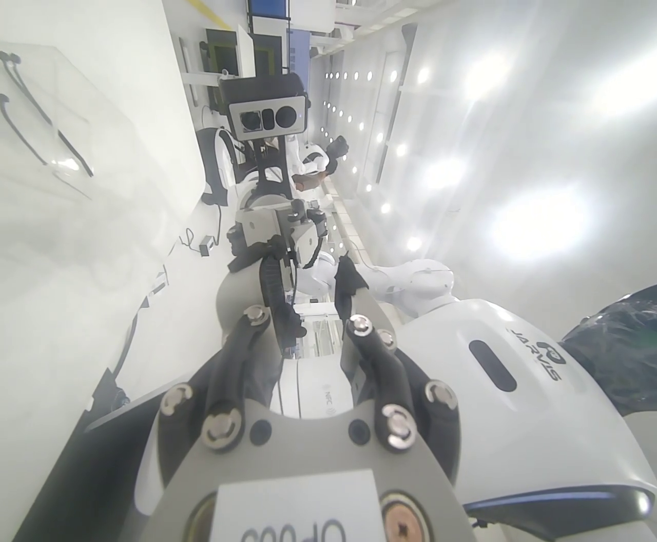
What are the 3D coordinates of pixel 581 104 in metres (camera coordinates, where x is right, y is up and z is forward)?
(3.234, 2.008, 2.789)

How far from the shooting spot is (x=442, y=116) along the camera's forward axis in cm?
433.0

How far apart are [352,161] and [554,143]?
4.363 metres

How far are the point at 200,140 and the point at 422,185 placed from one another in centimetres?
436.9

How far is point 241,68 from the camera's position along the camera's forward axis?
1.520m

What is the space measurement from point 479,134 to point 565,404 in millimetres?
5010

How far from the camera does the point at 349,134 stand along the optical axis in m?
6.467

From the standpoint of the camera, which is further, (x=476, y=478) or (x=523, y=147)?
(x=523, y=147)

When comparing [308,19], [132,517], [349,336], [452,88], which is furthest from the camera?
[308,19]

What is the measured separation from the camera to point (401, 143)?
17.131ft

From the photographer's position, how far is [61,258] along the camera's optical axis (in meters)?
0.212

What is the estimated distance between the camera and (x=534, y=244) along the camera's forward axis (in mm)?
3339

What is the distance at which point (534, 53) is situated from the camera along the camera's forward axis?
10.340 feet

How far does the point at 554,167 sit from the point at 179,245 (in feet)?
15.077

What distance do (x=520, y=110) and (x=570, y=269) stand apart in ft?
7.821

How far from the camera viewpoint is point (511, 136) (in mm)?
3486

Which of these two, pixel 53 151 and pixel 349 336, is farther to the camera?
pixel 53 151

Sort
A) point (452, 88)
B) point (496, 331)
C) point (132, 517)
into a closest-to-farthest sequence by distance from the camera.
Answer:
point (132, 517), point (496, 331), point (452, 88)

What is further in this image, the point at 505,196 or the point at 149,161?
the point at 505,196

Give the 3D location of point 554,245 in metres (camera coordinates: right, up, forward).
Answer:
(3.285, 0.326, 3.152)

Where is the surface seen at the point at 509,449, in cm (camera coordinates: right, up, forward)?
(21.7, -20.2, 25.6)

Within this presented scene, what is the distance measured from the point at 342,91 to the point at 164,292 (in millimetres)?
7180

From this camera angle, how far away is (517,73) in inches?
131.58
